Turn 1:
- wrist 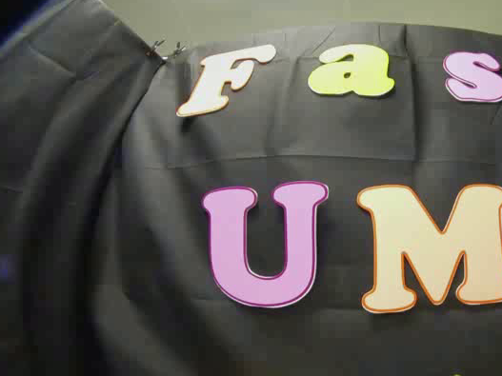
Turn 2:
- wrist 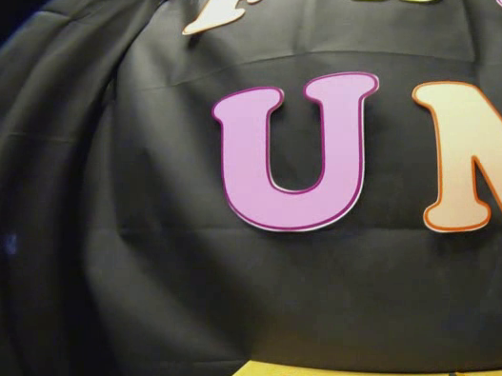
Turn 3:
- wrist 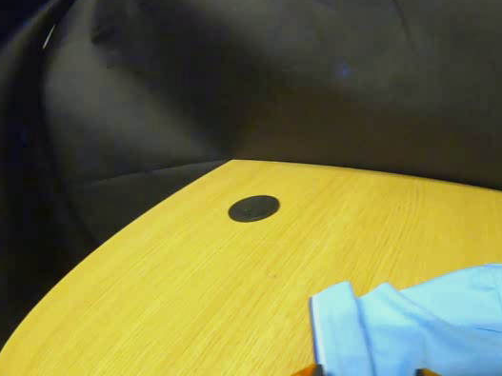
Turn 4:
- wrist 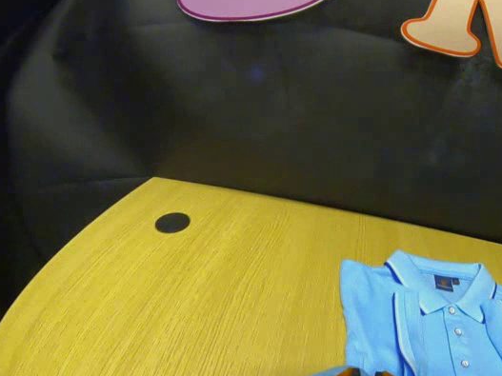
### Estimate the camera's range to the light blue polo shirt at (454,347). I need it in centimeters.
21.2

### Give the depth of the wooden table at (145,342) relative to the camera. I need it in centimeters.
25.3

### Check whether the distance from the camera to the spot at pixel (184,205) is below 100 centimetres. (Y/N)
Y.

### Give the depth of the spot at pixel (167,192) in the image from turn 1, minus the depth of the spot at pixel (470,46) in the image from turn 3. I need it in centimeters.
62.2

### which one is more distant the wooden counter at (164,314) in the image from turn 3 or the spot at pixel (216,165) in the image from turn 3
spot at pixel (216,165) in the image from turn 3

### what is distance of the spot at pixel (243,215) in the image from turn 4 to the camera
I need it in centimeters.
46.3

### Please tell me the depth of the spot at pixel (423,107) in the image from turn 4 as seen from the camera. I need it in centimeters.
34.8

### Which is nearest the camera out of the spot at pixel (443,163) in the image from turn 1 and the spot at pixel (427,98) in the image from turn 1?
spot at pixel (443,163) in the image from turn 1

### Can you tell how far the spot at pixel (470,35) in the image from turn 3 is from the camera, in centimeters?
19.7

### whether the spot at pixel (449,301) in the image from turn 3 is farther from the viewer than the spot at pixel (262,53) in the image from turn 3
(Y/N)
N.

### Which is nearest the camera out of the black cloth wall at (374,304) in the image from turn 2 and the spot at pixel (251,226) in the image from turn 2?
black cloth wall at (374,304) in the image from turn 2

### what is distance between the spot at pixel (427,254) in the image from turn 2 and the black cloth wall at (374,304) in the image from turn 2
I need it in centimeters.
12.8

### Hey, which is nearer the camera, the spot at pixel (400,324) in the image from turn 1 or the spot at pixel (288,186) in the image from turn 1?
spot at pixel (400,324) in the image from turn 1

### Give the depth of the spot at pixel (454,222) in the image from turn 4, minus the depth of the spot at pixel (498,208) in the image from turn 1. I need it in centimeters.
-6.2

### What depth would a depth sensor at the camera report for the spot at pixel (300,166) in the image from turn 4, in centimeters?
44.6

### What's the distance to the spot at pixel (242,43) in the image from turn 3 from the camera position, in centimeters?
32.0

